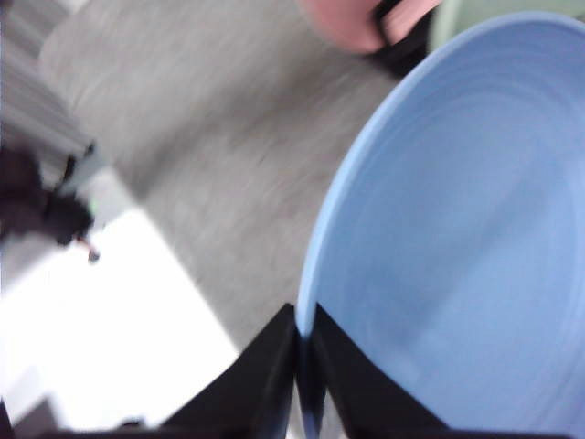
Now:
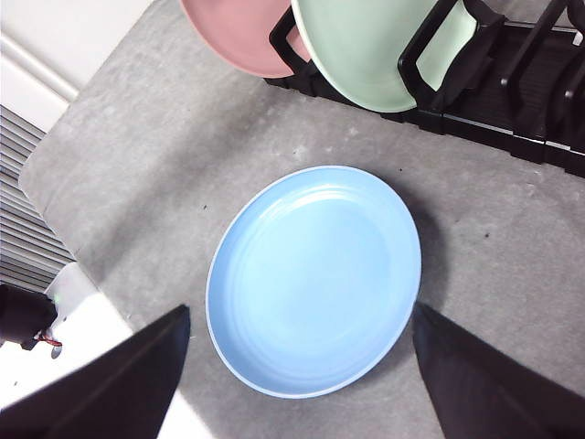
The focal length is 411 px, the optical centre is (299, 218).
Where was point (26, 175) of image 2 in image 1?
[50, 57]
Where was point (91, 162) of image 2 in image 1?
[132, 66]
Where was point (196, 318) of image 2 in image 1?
[246, 266]
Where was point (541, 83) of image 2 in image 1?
out of view
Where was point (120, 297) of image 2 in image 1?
[165, 225]
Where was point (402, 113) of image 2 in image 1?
hidden
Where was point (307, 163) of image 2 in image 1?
hidden
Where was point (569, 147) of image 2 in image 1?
out of view
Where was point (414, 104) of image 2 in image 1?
hidden
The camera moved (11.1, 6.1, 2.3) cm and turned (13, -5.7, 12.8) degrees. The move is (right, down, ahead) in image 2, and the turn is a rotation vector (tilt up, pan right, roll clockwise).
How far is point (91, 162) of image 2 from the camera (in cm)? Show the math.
In image 1: (132, 66)
Lens distortion: small
Without the rotation = (132, 66) rotated by (-13, 5.7, -12.8) degrees = (167, 201)
Disparity in x = 167 − 91 = 76 px
Pixels from centre = 167 − 299 = -132 px
Depth = (focal length × move right − pixels from centre × move ahead) ÷ disparity = (411 × 11.1 − (-132) × 2.3) ÷ 76 = (4562.1 − (-303.6)) ÷ 76 = 4865.7 ÷ 76 = 64.0 cm
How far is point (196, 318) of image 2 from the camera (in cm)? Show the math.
In image 1: (246, 266)
Lens distortion: small
Without the rotation = (246, 266) rotated by (-13, 5.7, -12.8) degrees = (308, 370)
Disparity in x = 308 − 196 = 112 px
Pixels from centre = 308 − 299 = 9 px
Depth = (focal length × move right − pixels from centre × move ahead) ÷ disparity = (411 × 11.1 − 9 × 2.3) ÷ 112 = (4562.1 − 20.7) ÷ 112 = 4541.4 ÷ 112 = 40.5 cm
